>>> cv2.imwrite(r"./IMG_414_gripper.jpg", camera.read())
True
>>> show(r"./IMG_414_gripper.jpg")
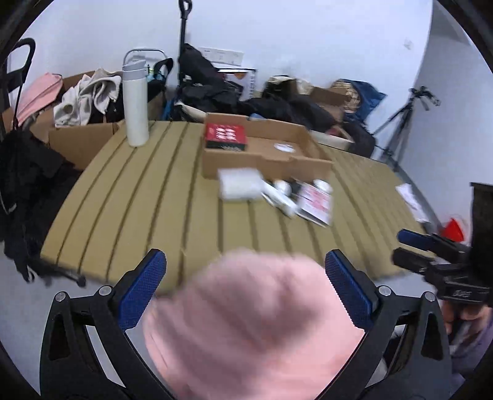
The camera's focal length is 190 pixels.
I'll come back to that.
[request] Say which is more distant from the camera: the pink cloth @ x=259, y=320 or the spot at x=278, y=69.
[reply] the spot at x=278, y=69
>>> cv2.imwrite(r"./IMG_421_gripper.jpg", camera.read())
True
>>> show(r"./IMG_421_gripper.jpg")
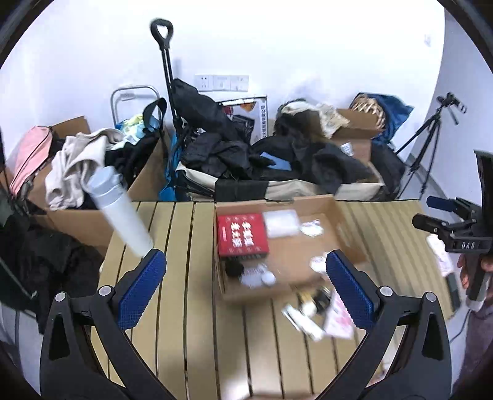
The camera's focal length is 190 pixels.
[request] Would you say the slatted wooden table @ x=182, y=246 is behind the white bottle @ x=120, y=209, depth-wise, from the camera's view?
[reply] yes
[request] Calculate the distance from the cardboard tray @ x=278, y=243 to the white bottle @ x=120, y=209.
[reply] 34.0 cm
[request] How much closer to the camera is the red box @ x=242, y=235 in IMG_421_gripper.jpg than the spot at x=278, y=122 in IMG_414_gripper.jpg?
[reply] 13.4 cm
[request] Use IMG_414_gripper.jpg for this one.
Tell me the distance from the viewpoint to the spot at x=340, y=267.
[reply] 8.3 cm
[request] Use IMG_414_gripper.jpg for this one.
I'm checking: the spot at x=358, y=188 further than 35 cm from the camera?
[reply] yes
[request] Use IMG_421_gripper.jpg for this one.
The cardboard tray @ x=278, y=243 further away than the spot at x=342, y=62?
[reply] no
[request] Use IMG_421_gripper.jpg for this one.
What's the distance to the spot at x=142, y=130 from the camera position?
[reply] 58.4 cm
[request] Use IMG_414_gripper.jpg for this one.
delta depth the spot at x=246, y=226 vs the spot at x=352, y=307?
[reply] 26.1 cm
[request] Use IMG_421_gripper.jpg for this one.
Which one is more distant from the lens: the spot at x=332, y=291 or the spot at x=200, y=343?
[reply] the spot at x=332, y=291
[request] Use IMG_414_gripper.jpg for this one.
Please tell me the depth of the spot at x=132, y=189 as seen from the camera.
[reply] 32.9 cm
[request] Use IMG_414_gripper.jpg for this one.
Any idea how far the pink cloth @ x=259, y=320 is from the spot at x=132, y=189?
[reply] 32.1 cm
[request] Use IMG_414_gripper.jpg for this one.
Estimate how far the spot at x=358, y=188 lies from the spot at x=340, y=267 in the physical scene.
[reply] 51.7 cm
